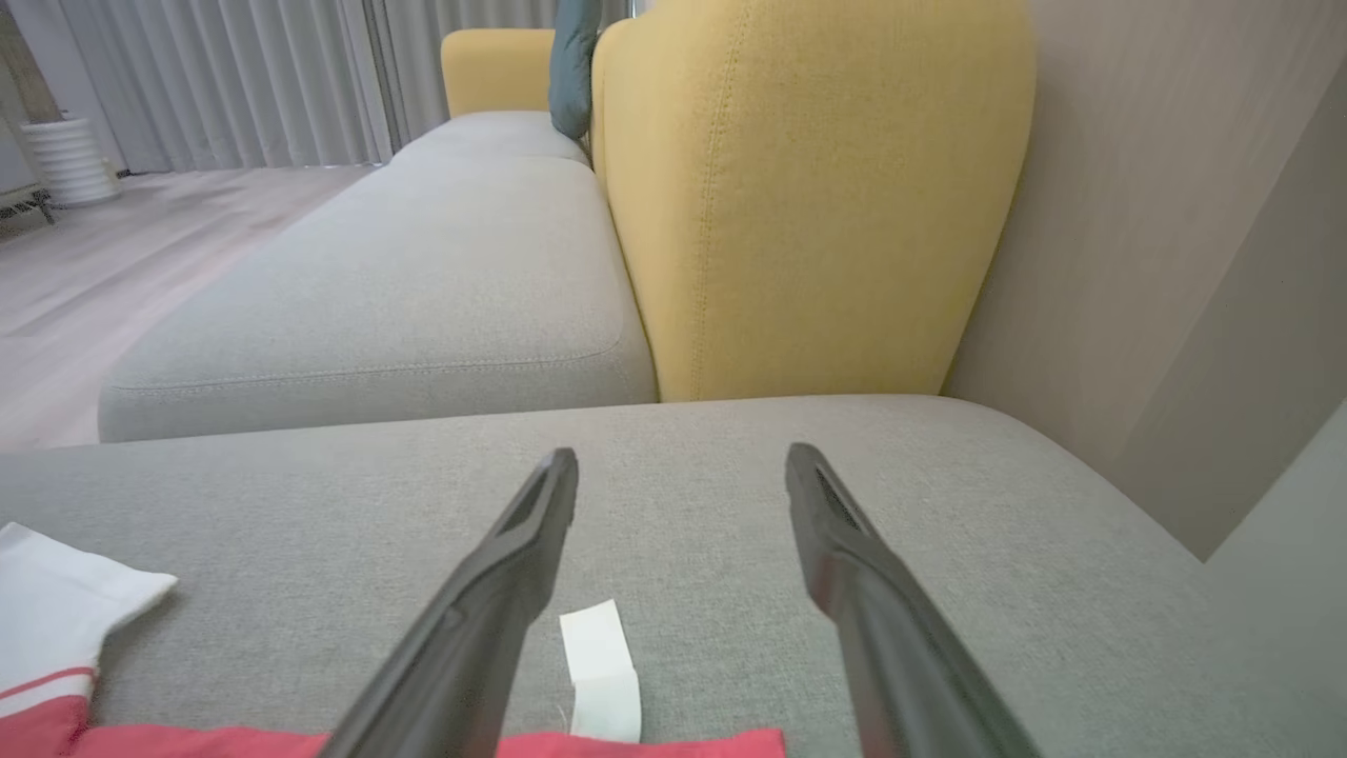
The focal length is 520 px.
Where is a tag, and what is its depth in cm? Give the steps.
Location: (601, 657)
Edge pixels: (569, 676), (634, 670)
Size in pixels = sqrt((634 - 569)**2 + (676 - 670)**2) = 65 px
Physical size ~ 2.6 cm
Depth = focal length * physical size / size in pixels = 520 * 2.6 / 65 = 20.8 cm
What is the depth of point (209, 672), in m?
0.202
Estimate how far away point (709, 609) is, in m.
0.239
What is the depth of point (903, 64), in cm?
37.3
